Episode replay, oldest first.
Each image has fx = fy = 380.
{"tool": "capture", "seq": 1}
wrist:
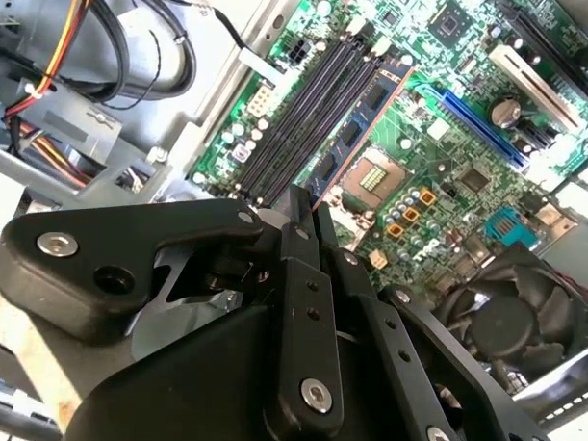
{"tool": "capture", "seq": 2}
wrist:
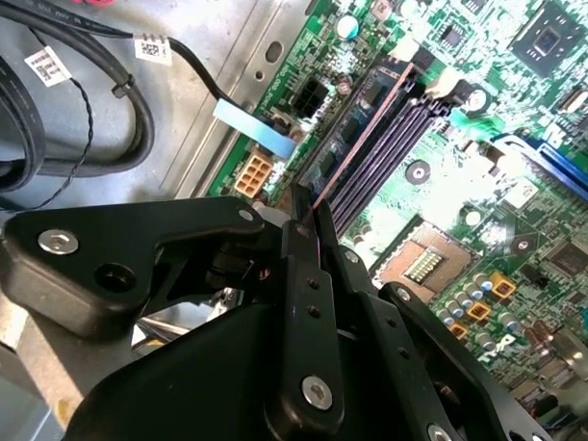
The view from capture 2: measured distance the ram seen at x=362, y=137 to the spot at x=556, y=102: 9.2 cm
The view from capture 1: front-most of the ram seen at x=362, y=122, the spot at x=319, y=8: the ram seen at x=362, y=122
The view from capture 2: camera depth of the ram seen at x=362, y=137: 15.7 cm
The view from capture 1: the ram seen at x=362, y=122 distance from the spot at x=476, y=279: 19.0 cm
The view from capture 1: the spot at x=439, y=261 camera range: 34.2 cm
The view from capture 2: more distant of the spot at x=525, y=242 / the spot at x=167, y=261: the spot at x=525, y=242
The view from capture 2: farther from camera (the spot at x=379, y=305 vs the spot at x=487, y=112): the spot at x=487, y=112
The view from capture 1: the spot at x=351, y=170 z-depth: 29.5 cm
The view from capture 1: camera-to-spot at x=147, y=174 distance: 27.8 cm
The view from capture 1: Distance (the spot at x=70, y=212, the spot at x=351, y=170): 24.0 cm
